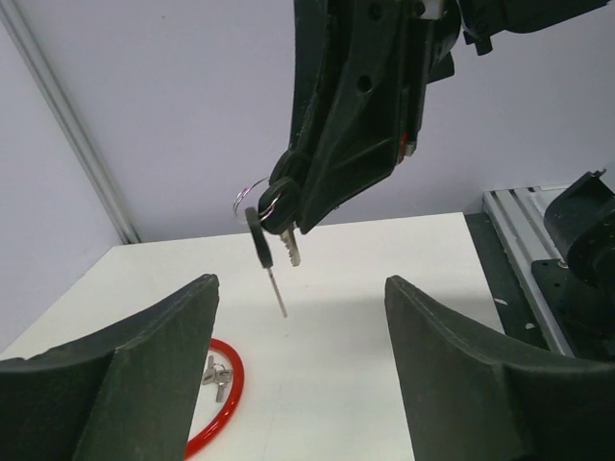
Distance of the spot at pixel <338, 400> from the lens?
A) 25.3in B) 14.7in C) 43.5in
B
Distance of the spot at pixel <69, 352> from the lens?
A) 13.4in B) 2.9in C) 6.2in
B
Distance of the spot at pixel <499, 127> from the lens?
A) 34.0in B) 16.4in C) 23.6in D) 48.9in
C
